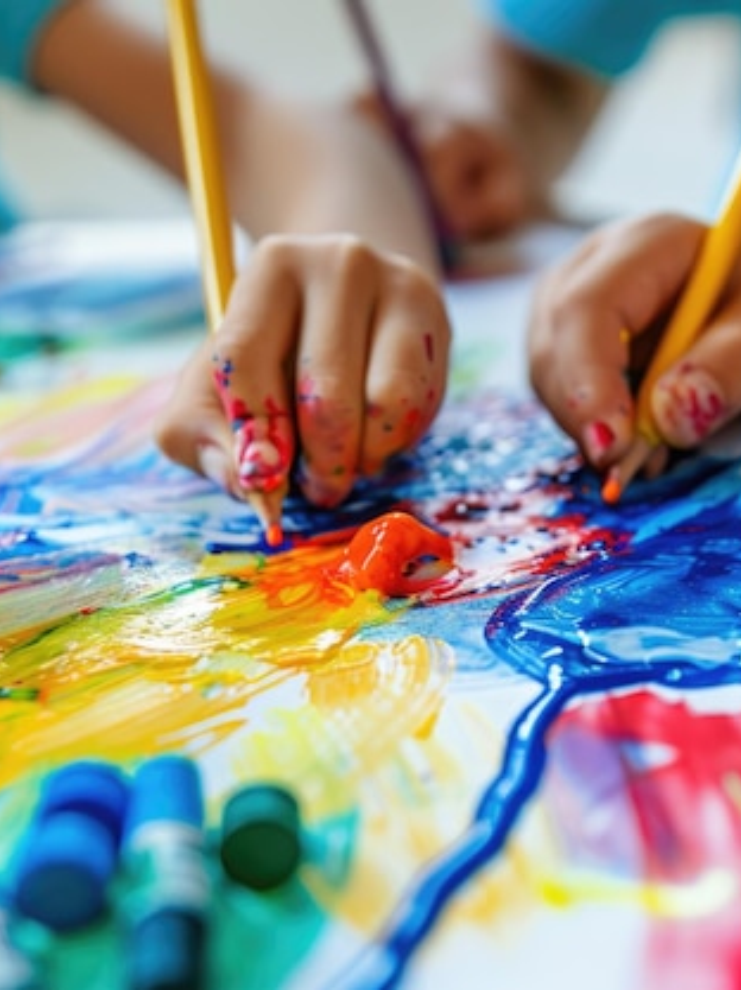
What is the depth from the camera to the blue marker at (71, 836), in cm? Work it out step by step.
Edges: (96, 761), (52, 928)
Physical size across the view ≈ 3.8 cm
Size in pixels = sqrt((96 - 52)^2 + (928 - 761)^2) = 173 px
Focal length ≈ 1400 px
Depth = focal length * physical size / size in pixels = 1400 * 3.8 / 173 = 30.8 cm
